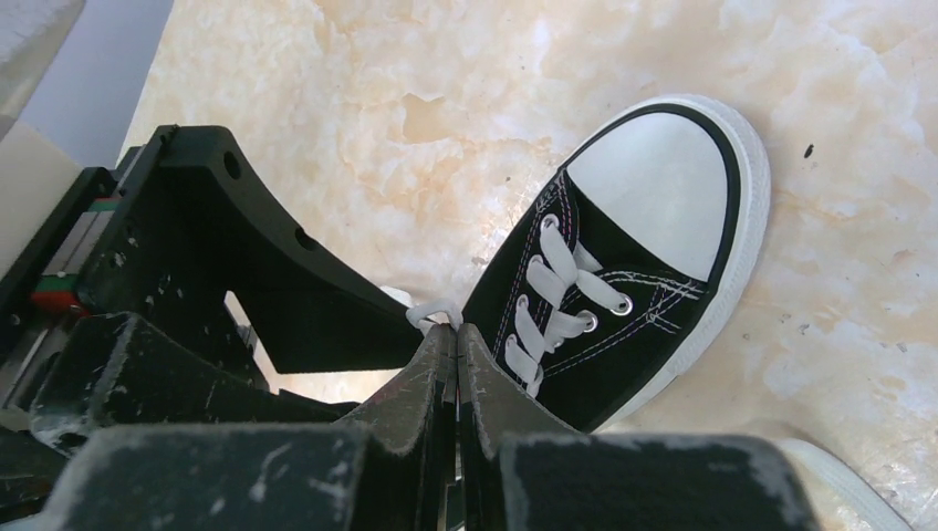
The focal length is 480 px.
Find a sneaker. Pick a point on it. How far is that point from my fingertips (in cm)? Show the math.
Where the fingertips would meet: at (456, 334), depth ≈ 14.9 cm
Sneaker: at (604, 299), depth ≈ 18.2 cm
Ahead = object depth - fingertip depth = 18.2 - 14.9 = 3.3 cm
Right of the fingertips ≈ 5.5 cm
Down from the fingertips ≈ -0.9 cm
Straight-line distance = √(ahead² + right² + down²) = √(3.3² + 5.5² + (-0.9)²) = 6.5 cm
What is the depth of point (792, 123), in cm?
18.3
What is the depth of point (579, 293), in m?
0.188
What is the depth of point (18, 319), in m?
0.091
